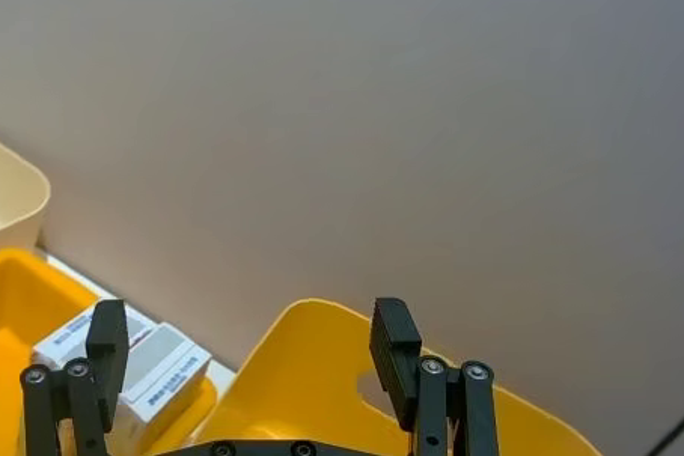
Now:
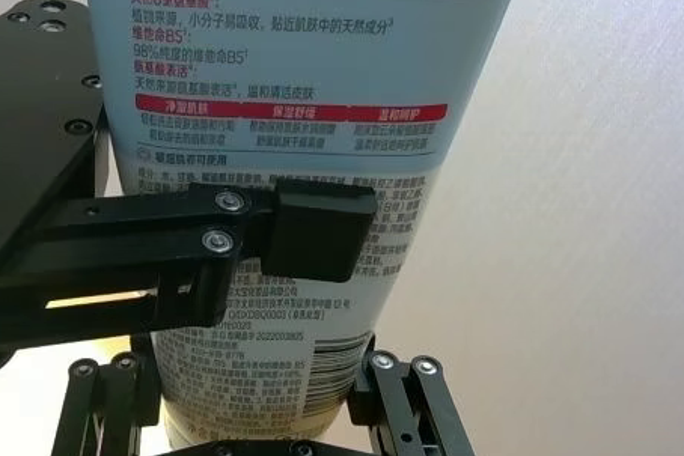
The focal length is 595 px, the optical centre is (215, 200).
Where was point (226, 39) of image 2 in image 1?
out of view
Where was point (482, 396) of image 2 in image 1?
[214, 116]
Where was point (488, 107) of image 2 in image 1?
out of view
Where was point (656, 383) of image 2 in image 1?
[334, 60]
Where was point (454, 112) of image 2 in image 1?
out of view
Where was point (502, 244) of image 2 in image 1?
out of view
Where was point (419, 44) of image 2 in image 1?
out of view
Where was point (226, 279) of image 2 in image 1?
out of view
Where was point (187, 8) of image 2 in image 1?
out of view
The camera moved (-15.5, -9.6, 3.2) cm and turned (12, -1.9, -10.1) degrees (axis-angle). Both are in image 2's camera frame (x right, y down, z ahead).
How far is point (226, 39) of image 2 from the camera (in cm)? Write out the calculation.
Same point in image 1: out of view, so can't triangulate
Estimated depth ≈ 9.8 cm
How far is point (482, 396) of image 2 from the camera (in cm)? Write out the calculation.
Same point in image 1: (214, 116)
Lens distortion: small
Without the rotation = (214, 116) rotated by (-12, 1.9, 10.1) degrees = (237, 243)
Shift in x = 237 − 482 = -245 px
Pixels from centre = 237 − 215 = 22 px
Depth = (focal length × move right − pixels from centre × move ahead) / shift = (595 × (-15.5) − 22 × 3.2) / (-245) = (-9222.5 − 70.4) / (-245) = -9292.9 / (-245) = 37.9 cm
